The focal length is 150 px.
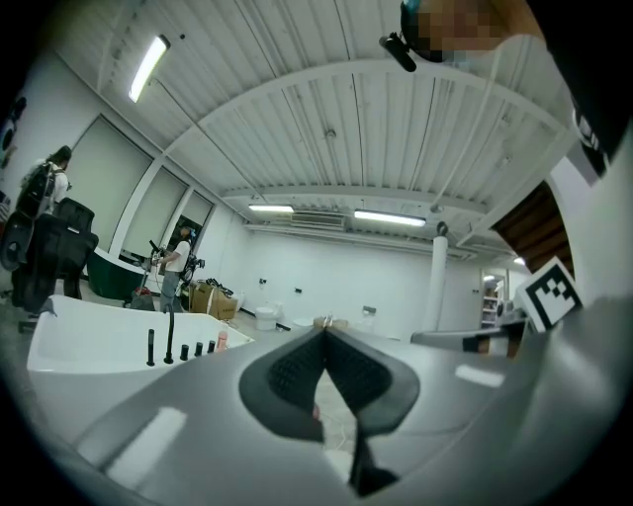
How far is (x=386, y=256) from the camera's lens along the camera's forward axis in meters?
3.23

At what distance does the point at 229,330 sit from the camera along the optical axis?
45.26 inches

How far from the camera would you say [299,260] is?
371.7 centimetres

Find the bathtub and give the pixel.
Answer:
(79, 346)

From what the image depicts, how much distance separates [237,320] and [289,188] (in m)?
2.91

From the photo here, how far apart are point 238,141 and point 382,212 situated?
7.759ft

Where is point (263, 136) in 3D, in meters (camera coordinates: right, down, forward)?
(-0.733, -1.520, 1.589)

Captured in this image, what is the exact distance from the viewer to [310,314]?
10.633 feet

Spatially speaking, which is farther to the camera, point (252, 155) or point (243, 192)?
point (243, 192)

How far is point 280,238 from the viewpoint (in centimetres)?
406.4

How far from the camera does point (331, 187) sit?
2.24 m

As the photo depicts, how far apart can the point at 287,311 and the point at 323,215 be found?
7.773ft

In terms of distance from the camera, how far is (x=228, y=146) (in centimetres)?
177.7

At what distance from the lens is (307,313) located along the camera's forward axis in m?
3.27

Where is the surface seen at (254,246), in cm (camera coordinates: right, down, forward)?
(-192.3, -18.7, 419.6)

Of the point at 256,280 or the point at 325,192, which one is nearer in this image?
the point at 325,192

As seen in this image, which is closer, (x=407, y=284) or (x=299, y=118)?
(x=299, y=118)

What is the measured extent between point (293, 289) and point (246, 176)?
8.722 ft
